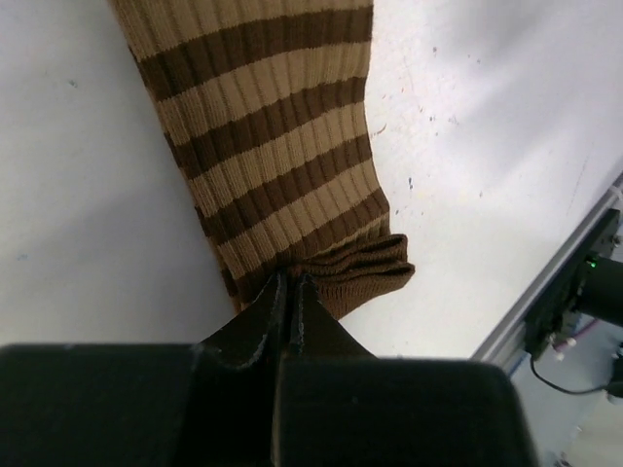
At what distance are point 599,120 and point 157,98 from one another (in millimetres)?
390

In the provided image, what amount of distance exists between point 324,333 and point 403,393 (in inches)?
2.21

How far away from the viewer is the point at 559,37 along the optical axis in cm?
24.9

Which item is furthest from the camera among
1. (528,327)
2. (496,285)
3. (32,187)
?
(528,327)

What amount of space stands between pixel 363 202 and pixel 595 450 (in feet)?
2.959

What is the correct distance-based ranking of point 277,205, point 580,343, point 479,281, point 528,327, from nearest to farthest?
point 277,205 → point 479,281 → point 528,327 → point 580,343

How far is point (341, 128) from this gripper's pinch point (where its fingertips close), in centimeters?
6.3

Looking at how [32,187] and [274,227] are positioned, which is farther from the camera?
[274,227]

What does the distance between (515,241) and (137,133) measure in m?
0.285

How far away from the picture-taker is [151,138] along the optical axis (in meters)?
0.111

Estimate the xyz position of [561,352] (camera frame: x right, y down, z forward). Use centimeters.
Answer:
(31.2, 14.5, 46.7)

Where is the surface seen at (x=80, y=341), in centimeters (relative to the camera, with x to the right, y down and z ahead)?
(-6.9, 3.2, 11.4)

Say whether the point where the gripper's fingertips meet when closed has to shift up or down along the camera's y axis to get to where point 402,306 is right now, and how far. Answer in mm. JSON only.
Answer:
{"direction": "down", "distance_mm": 23}

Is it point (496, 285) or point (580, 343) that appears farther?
point (580, 343)

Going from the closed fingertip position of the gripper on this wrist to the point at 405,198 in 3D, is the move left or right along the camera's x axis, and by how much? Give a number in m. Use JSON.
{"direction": "right", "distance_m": 0.054}

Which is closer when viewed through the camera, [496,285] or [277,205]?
[277,205]

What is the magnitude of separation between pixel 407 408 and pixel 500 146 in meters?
0.250

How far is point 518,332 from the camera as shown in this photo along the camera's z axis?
13.97 inches

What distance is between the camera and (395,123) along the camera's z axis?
0.174m

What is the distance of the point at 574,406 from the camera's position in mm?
646

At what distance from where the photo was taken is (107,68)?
9.9 cm

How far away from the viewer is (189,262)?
0.129 m

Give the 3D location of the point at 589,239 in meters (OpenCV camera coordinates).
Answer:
(0.298, 0.004, 0.402)

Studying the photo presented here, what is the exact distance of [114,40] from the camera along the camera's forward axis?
98 mm

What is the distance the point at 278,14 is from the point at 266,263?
0.082 m

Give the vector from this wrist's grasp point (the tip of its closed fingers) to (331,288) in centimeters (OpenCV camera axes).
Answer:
(1.5, 0.4, 0.9)

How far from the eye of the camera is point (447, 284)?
0.246 meters
